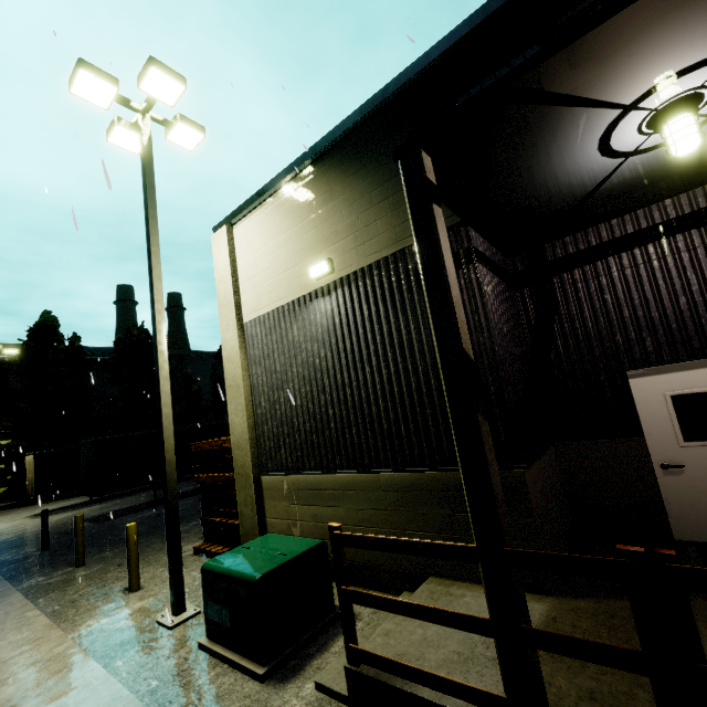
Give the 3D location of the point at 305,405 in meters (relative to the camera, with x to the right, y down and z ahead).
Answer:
(-0.95, 1.04, 6.99)

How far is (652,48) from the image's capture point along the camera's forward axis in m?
2.69

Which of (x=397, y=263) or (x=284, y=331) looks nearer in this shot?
(x=397, y=263)

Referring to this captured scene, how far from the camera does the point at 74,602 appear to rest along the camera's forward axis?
7305 millimetres

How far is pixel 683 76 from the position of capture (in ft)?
9.88

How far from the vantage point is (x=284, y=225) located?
7551mm

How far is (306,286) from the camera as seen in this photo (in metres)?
7.07

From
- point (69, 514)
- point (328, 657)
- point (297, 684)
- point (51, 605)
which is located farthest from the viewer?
point (69, 514)

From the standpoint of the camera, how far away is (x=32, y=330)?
30.3 m

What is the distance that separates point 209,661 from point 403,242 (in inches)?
258

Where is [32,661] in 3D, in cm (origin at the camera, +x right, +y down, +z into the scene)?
(-456, 438, 503)

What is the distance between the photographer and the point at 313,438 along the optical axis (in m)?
6.83

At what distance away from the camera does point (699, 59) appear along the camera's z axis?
286 cm

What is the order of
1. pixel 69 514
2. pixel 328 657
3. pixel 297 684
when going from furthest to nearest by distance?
pixel 69 514 > pixel 328 657 > pixel 297 684

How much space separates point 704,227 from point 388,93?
5.11 m

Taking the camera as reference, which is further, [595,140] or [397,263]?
[397,263]

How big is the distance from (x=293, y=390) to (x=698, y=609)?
6.27 metres

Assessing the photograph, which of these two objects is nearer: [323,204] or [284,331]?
[323,204]

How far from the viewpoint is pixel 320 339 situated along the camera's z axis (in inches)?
267

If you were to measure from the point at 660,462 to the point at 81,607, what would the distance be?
10.7 m

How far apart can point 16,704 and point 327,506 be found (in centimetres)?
443

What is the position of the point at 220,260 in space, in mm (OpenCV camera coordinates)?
(-3286, -2304, 8727)

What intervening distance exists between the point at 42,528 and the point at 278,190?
13.7 metres
